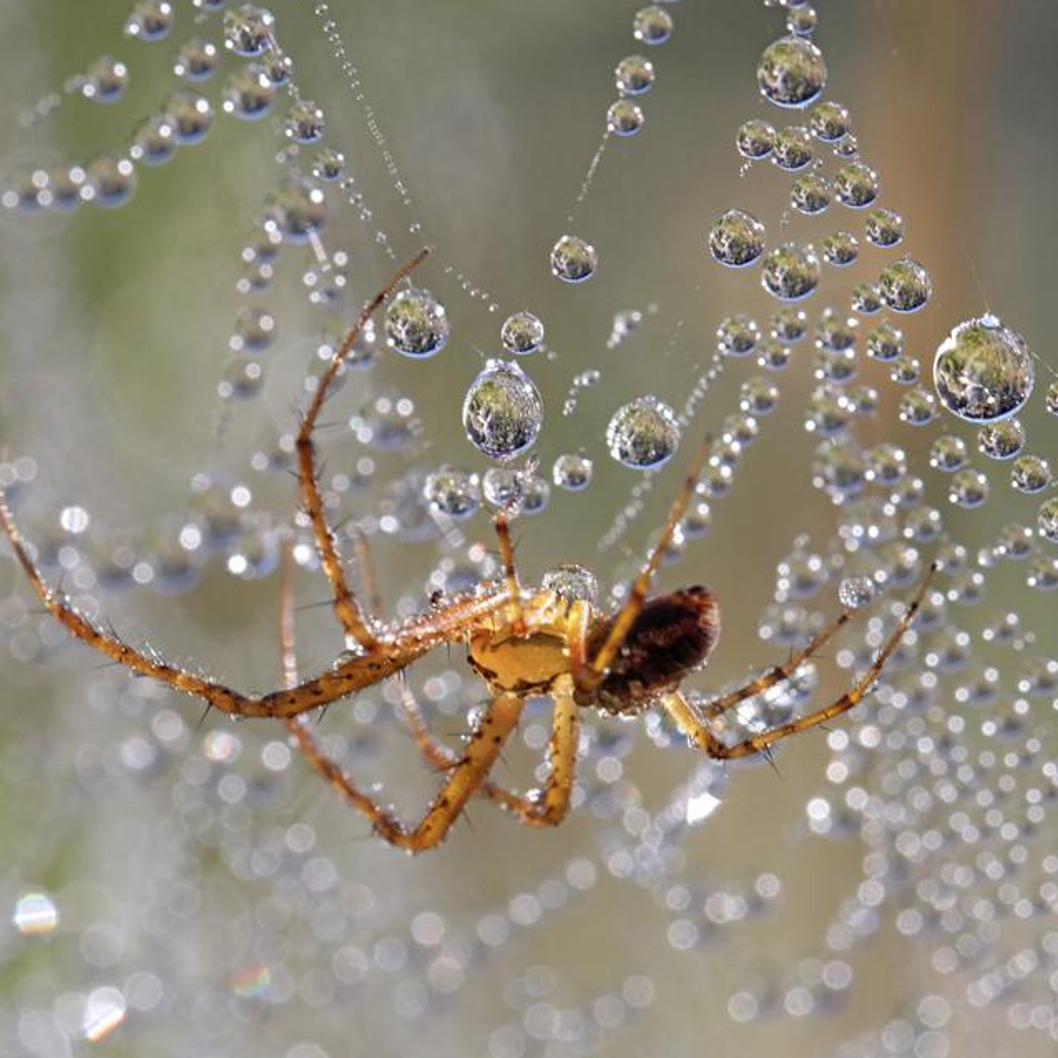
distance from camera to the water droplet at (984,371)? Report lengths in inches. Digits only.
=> 1.6
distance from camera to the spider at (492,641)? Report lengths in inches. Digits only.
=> 1.9
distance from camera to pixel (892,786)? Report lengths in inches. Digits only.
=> 2.2
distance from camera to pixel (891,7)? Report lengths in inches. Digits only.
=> 2.2
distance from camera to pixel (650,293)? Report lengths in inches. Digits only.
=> 2.3
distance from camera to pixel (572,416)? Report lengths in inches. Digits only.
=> 2.0
